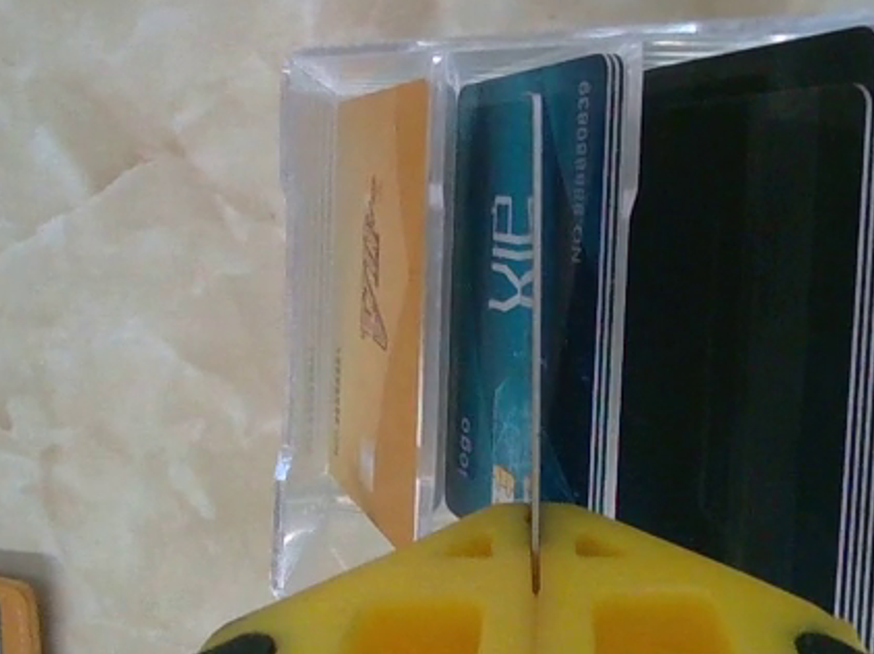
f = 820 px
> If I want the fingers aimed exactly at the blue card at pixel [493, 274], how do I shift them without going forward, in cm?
0.6 centimeters left / 0.4 centimeters up
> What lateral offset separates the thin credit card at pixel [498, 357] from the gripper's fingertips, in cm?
0.5 centimeters left
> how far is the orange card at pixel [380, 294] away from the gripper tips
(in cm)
7.4 centimeters
